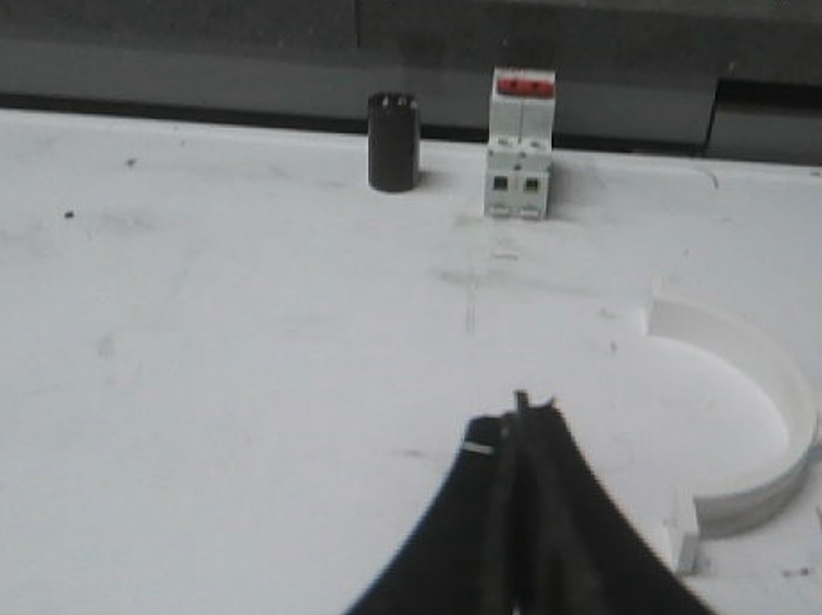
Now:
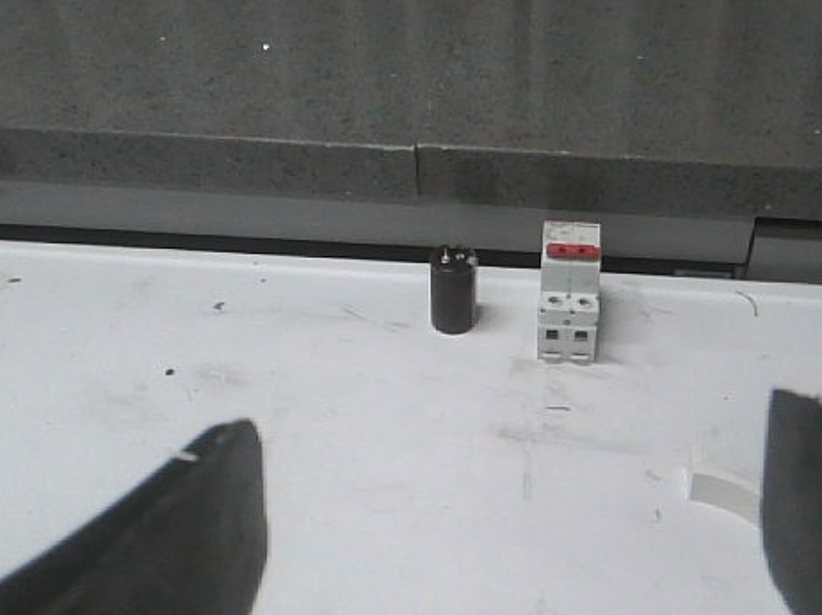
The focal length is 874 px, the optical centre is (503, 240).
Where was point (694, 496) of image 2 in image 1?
[653, 332]
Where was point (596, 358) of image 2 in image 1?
[548, 215]
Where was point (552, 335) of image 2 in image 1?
[500, 184]
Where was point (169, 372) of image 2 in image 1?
[69, 215]
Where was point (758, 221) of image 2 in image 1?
[720, 88]
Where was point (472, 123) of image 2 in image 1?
out of view
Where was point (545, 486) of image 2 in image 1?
[490, 321]
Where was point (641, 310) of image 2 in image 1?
[596, 179]
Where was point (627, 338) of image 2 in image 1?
[581, 201]
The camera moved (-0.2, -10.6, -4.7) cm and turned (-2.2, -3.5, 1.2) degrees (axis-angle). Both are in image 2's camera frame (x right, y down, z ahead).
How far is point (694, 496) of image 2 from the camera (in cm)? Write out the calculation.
In image 1: (653, 332)
Lens distortion: small
Without the rotation = (653, 332) rotated by (2.2, 3.5, -1.2) degrees = (710, 295)
Parallax in y = 295 - 496 = -201 px
Pixels from centre = 295 - 240 = 55 px
Depth = (focal length * move down - pixels from centre * move ahead) / parallax = (874 * (-10.6) - 55 * (-4.7)) / (-201) = (-9264.4 - (-258.5)) / (-201) = -9005.9 / (-201) = 44.8 cm
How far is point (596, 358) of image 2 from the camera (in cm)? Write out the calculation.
In image 1: (548, 215)
Lens distortion: small
Without the rotation = (548, 215) rotated by (2.2, 3.5, -1.2) degrees = (601, 180)
Parallax in y = 180 - 358 = -178 px
Pixels from centre = 180 - 240 = -60 px
Depth = (focal length * move down - pixels from centre * move ahead) / parallax = (874 * (-10.6) - (-60) * (-4.7)) / (-178) = (-9264.4 - 282) / (-178) = -9546.4 / (-178) = 53.6 cm
